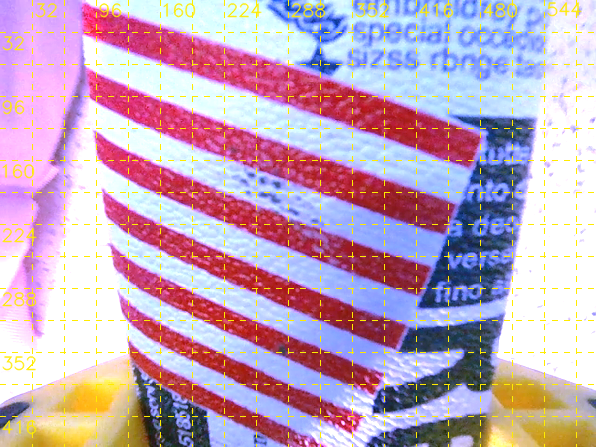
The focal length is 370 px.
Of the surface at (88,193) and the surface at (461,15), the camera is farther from the surface at (88,193).
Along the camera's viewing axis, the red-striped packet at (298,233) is 5 centimeters out.
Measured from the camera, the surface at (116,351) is 17 centimeters away.
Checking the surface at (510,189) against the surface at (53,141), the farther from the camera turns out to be the surface at (53,141).
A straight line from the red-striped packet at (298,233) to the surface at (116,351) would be 15 centimeters long.
